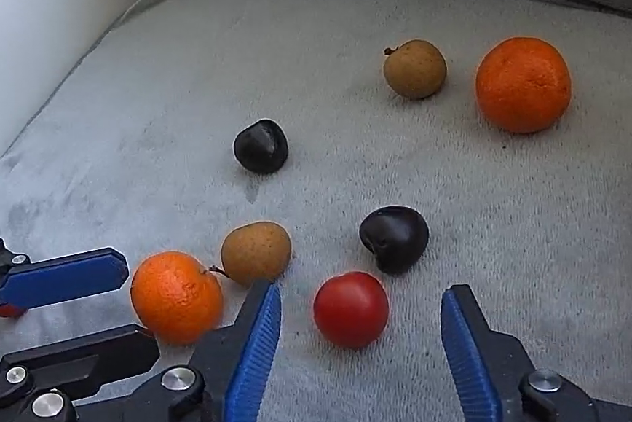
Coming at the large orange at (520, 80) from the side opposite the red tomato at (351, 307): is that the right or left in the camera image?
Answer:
right
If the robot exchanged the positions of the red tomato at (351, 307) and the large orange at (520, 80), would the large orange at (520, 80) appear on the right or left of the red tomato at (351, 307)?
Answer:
left
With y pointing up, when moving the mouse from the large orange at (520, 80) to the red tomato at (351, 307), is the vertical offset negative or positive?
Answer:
negative
